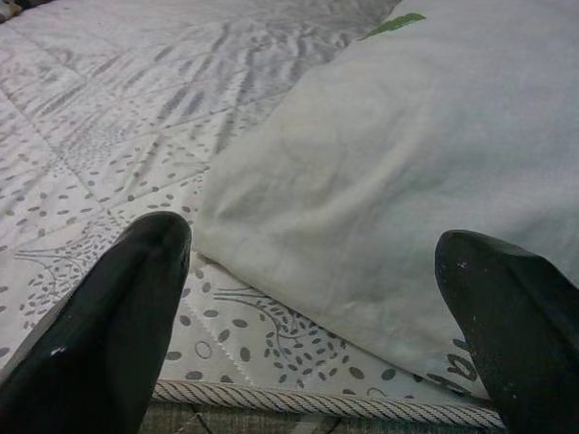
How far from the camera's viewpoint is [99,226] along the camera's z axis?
0.975ft

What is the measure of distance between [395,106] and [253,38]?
57.5cm

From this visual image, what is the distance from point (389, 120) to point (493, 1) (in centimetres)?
11.1

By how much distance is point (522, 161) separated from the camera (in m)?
0.165

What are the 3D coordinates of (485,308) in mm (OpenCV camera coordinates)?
(40, 19, 80)

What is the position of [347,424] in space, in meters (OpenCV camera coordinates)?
(0.029, 0.104, 0.195)

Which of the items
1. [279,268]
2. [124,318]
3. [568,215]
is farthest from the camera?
[279,268]

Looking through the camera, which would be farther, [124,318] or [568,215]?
[568,215]

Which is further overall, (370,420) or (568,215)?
(370,420)

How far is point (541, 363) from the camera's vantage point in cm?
6.4

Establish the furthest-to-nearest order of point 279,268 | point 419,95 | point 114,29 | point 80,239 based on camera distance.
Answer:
1. point 114,29
2. point 80,239
3. point 279,268
4. point 419,95

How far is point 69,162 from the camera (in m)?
0.368

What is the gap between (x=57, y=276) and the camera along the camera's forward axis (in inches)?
10.19

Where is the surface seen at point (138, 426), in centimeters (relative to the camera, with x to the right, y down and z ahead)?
(-2.9, 4.0, 7.5)

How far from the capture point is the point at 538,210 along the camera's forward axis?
15.9cm

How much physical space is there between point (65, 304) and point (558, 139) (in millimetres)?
184

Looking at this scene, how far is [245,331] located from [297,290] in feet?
0.125

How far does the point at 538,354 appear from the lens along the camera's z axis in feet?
0.212

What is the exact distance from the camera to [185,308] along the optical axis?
9.40 inches

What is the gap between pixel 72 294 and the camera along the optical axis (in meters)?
0.067

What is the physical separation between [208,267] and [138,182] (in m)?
0.128

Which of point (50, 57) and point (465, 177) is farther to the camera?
point (50, 57)

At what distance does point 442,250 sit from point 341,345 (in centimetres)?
13.7
